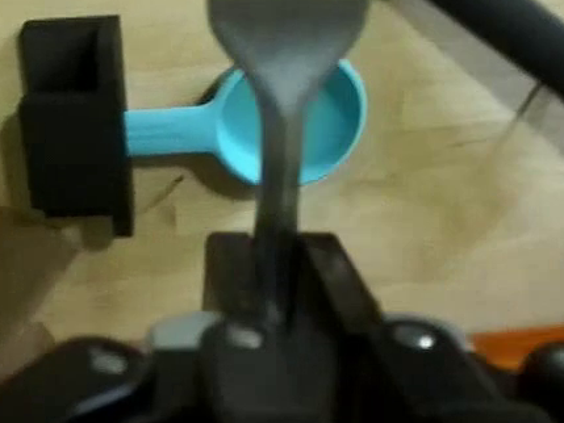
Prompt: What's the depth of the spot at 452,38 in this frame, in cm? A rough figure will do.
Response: 49 cm

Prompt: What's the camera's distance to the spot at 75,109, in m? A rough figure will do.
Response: 0.41 m

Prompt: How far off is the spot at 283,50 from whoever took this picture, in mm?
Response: 157 mm

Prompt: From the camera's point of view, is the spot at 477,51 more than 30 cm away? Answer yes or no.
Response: yes

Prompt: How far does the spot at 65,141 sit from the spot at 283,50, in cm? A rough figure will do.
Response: 28 cm

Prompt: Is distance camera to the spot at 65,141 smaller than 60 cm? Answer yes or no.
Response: yes

